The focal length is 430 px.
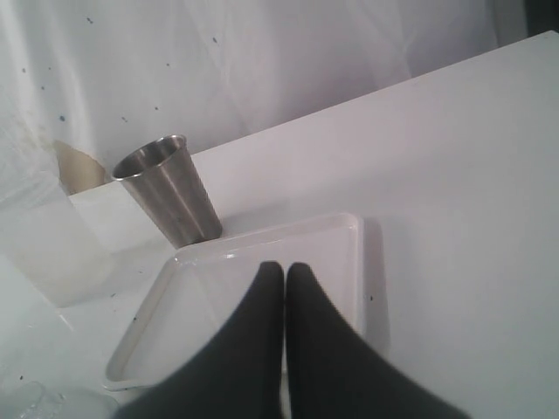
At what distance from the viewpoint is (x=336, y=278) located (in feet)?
1.235

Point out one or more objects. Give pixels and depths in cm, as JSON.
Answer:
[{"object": "tray", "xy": [348, 230], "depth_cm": 42.2}, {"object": "tumbler", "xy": [170, 188], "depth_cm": 46.2}]

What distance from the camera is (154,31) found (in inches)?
29.62

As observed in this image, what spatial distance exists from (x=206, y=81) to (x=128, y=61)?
0.143 meters

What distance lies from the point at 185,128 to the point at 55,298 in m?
0.412

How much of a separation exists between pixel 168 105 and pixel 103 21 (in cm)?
17.4

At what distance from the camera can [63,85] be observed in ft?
2.679

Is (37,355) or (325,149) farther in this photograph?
(325,149)

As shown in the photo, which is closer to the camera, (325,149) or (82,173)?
(325,149)

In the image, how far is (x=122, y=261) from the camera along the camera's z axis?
22.44 inches

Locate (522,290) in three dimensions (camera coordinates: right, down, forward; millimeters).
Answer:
(167, 68, 296)

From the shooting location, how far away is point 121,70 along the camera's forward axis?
2.597ft

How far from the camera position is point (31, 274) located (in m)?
0.508

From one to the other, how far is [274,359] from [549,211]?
0.348 metres

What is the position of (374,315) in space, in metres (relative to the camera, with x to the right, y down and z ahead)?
(0.073, 0.095, 0.329)

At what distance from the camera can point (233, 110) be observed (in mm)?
813

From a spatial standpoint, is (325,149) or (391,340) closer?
(391,340)

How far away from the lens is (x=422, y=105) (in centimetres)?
60.1
